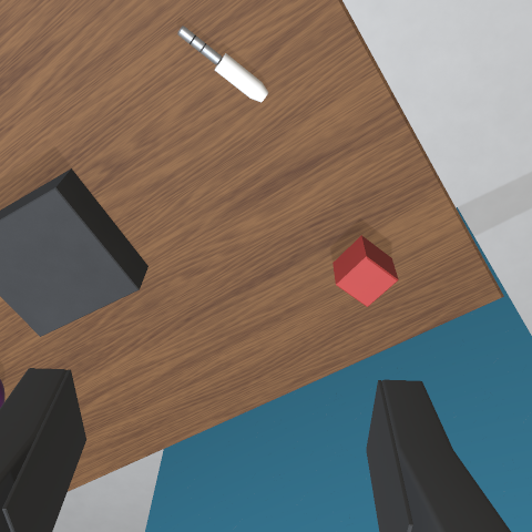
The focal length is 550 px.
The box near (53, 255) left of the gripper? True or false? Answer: True.
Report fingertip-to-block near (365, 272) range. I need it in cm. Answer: 27.3 centimeters.
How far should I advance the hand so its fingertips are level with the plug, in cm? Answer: 25.6 centimeters.
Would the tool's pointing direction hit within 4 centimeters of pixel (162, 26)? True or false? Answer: False.
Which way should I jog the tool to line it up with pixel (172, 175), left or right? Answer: Left.
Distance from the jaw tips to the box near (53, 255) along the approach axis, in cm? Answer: 23.7 centimeters.
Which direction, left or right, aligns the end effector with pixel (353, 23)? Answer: Right.
